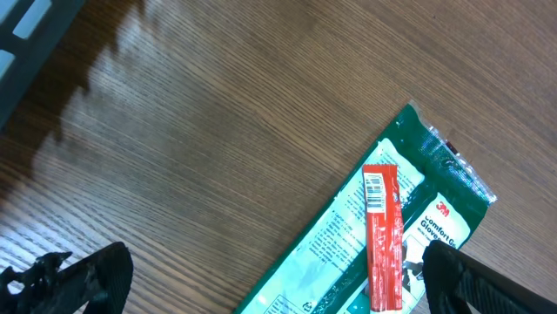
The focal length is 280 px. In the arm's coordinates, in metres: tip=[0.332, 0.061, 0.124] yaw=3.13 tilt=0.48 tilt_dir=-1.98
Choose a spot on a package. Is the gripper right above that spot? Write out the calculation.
Package: pixel (314, 282)
Spot straight below the gripper: (245, 197)
Gap right in the image ≈ 0.056 m
Gap up in the image ≈ -0.069 m
Image right, in the arm's axes = (cos(yaw), sin(yaw)) = (cos(3.13), sin(3.13)) = (-1.000, 0.012)
Image up, in the arm's axes = (-sin(yaw), cos(yaw)) = (-0.012, -1.000)
Move = gap right * image right + gap up * image up = 0.056 * (-1.000, 0.012) + (-0.069) * (-0.012, -1.000) = (-0.055, 0.070) m
New position = tip + move = (0.332, 0.061) + (-0.055, 0.070) = (0.277, 0.131) m
Length of the move = sqrt((-0.055)^2 + 0.070^2) = 0.089 m
Lined up (within 0.02 m)? 0.089 >= 0.02, so no
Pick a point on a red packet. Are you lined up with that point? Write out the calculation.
Red packet: pixel (384, 215)
Spot straight below the gripper: (245, 197)
Gap right in the image ≈ 0.110 m
Gap up in the image ≈ -0.014 m
Image right, in the arm's axes = (cos(yaw), sin(yaw)) = (cos(3.13), sin(3.13)) = (-1.000, 0.012)
Image up, in the arm's axes = (-sin(yaw), cos(yaw)) = (-0.012, -1.000)
Move = gap right * image right + gap up * image up = 0.110 * (-1.000, 0.012) + (-0.014) * (-0.012, -1.000) = (-0.110, 0.015) m
New position = tip + move = (0.332, 0.061) + (-0.110, 0.015) = (0.222, 0.076) m
Length of the move = sqrt((-0.110)^2 + 0.015^2) = 0.111 m
Lined up (within 0.02 m)? 0.111 >= 0.02, so no
